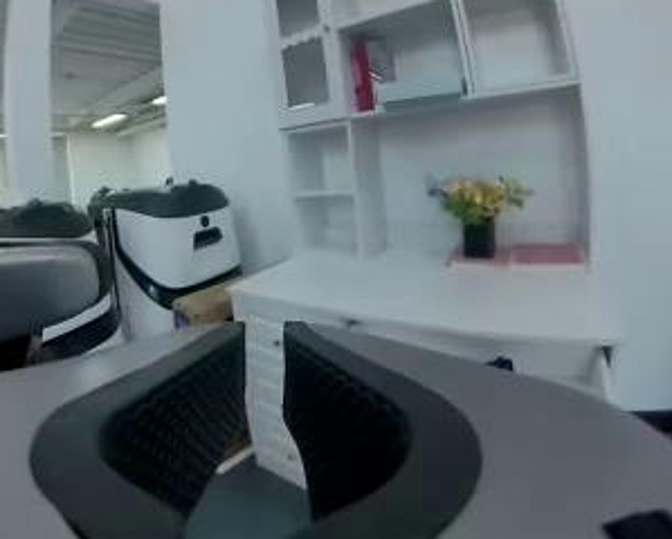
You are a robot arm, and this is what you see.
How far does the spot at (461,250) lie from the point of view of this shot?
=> About 47 inches
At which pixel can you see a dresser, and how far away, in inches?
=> (437,304), 35 inches
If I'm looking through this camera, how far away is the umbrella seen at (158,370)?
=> I can't find the umbrella in this picture.
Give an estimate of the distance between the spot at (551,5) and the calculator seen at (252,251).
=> The camera can't see the calculator from here.
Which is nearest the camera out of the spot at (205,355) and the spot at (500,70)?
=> The spot at (205,355)
